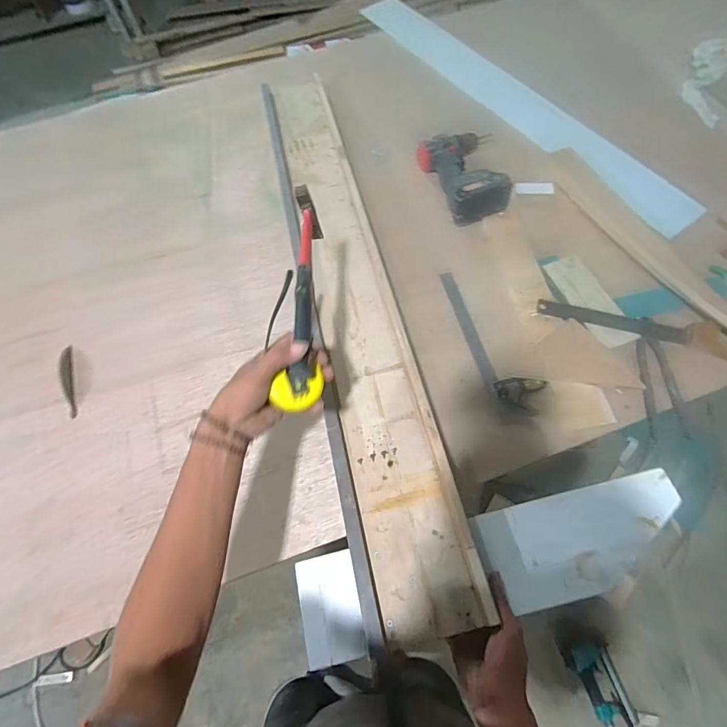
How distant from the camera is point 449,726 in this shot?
1.656ft

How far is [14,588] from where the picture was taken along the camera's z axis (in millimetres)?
657

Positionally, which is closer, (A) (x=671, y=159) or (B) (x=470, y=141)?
(B) (x=470, y=141)

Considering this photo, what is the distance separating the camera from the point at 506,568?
52.0 cm

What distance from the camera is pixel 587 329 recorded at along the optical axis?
2.406 ft

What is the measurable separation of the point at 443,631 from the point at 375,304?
0.49 metres

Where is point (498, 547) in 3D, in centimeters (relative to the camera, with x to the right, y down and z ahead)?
(17.6, 24.1, 53.2)

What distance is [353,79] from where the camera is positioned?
43.36 inches

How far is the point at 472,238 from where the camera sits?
2.894 ft

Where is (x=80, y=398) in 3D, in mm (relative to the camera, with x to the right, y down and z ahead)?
(-533, 65, 767)

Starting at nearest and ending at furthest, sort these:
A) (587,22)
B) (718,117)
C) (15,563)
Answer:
(15,563) < (718,117) < (587,22)

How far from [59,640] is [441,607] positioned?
0.58 m

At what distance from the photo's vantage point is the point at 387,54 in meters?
1.15

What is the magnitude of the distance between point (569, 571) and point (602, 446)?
1179mm

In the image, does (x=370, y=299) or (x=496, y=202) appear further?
(x=496, y=202)

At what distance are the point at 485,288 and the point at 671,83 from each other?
0.90m

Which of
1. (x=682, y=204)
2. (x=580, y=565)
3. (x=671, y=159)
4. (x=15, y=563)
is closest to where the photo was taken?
(x=580, y=565)

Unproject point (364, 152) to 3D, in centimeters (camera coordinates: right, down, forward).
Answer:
(0.2, -52.3, 101.0)

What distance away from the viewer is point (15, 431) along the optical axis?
756 mm

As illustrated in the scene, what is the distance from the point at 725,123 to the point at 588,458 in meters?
1.07

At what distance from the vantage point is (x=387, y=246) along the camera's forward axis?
884mm

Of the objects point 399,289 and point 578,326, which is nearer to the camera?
point 578,326

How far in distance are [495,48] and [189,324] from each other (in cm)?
164.0
